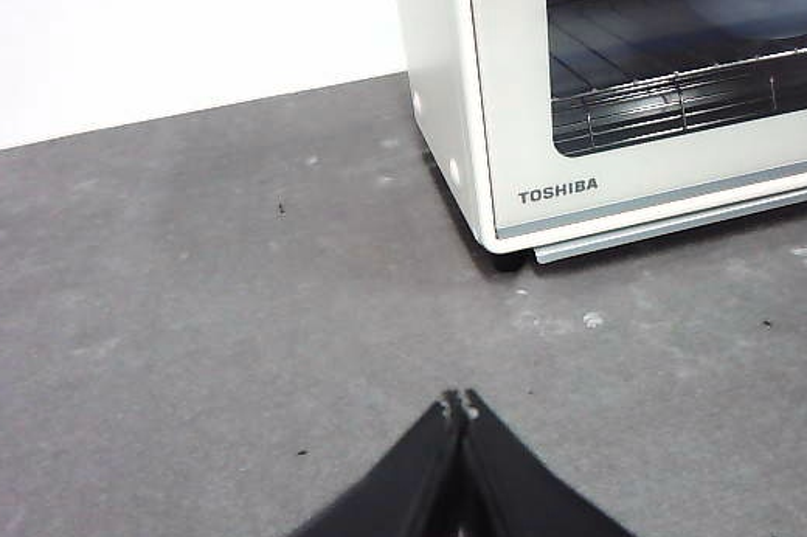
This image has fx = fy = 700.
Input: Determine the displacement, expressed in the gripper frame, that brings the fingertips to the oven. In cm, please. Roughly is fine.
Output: Right 10 cm, then up 3 cm, then forward 24 cm.
